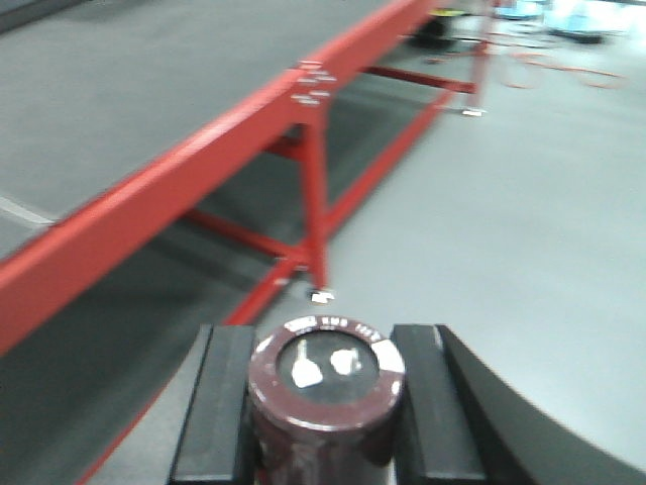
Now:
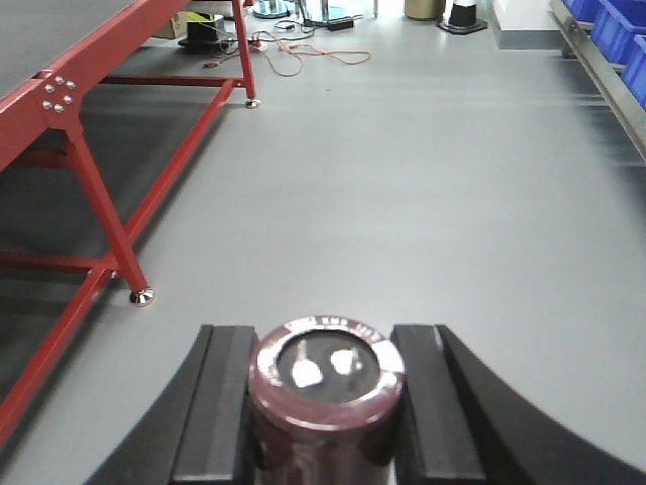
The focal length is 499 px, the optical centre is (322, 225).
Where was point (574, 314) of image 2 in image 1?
[603, 328]
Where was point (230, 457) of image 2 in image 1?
on the gripper
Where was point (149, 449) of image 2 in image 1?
on the gripper
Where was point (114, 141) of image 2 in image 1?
hidden
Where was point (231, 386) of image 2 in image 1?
on the gripper
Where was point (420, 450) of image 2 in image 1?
on the gripper
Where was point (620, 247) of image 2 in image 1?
out of view
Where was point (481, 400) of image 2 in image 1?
on the gripper
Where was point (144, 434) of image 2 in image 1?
on the gripper
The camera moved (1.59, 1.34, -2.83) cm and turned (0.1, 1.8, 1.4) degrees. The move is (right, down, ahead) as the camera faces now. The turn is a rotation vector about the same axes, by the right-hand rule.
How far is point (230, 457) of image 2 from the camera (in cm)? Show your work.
Match in image 1: it moves with the camera, so can't triangulate
Depth ≈ 8.4 cm
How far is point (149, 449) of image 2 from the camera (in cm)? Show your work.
Match in image 1: it moves with the camera, so can't triangulate
Depth ≈ 8.3 cm
